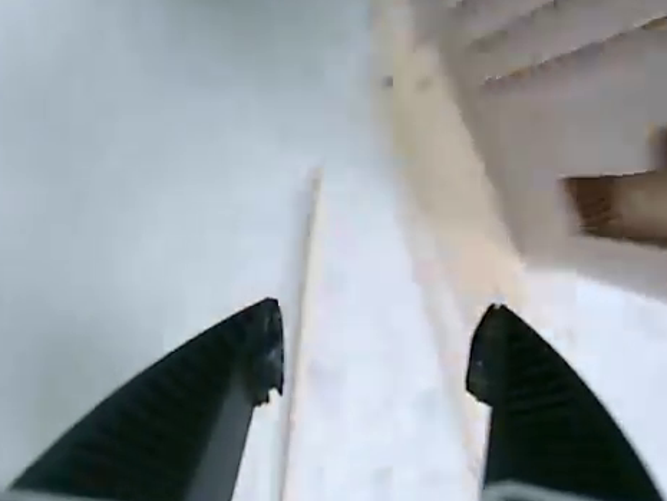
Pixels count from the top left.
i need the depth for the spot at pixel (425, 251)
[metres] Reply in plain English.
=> From the viewpoint of this photo, the spot at pixel (425, 251) is 0.268 metres away.
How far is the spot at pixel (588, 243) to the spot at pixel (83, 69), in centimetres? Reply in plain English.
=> A string stretched from the spot at pixel (588, 243) to the spot at pixel (83, 69) would measure 19.2 centimetres.
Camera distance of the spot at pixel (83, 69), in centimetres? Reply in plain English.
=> Seen from the camera, the spot at pixel (83, 69) lies at a depth of 23.7 centimetres.
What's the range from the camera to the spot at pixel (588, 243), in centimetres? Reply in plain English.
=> The spot at pixel (588, 243) sits 22.4 centimetres from the camera.
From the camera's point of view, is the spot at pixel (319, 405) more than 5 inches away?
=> Yes.
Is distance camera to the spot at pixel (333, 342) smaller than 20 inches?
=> Yes.
